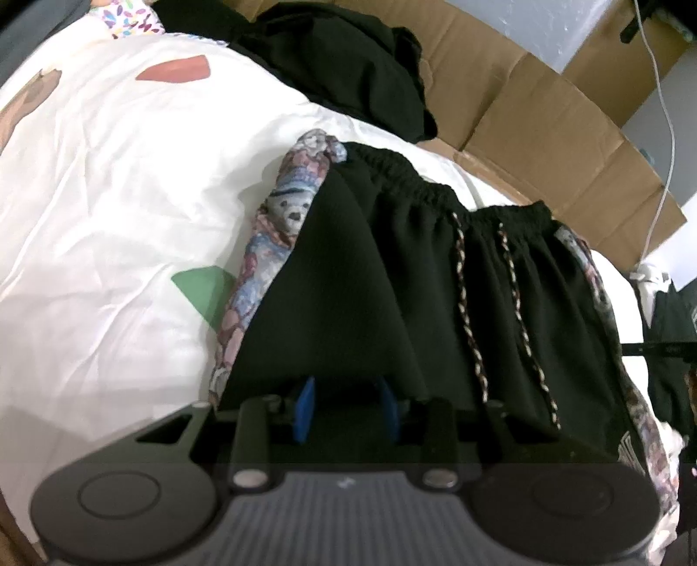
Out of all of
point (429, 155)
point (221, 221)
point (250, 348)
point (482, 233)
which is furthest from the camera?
point (429, 155)

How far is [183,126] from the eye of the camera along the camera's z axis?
0.708 feet

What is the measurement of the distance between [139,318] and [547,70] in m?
0.56

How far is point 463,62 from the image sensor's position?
0.36 meters

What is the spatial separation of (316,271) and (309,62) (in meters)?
0.29

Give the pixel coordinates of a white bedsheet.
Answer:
(109, 182)

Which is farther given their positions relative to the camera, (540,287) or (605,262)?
(605,262)

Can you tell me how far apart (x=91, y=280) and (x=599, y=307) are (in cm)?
48.5

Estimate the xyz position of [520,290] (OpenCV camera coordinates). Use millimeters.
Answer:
(156, -15, 262)

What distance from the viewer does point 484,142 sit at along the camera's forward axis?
44.2 cm

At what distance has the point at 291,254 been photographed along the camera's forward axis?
0.20 metres

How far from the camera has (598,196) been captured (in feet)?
1.37

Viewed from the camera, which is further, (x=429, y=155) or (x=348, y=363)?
(x=429, y=155)

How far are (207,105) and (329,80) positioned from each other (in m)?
0.16

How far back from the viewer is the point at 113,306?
0.15 metres

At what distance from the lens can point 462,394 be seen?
20.7cm

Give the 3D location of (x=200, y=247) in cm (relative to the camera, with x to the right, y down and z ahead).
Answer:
(-9.6, -4.0, 19.7)

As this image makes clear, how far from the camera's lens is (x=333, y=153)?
0.23 meters
